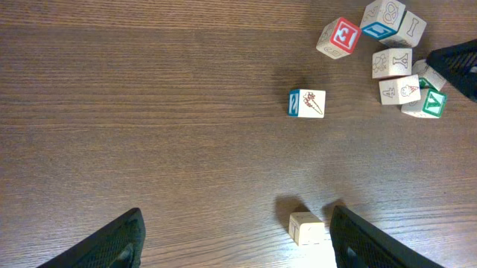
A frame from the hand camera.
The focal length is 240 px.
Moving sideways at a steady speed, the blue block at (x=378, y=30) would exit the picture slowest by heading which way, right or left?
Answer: Left
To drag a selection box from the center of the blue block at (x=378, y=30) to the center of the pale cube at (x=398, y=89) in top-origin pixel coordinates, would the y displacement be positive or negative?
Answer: Positive
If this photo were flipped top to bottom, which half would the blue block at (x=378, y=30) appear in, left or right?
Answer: Right
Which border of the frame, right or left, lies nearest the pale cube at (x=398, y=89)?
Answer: Right
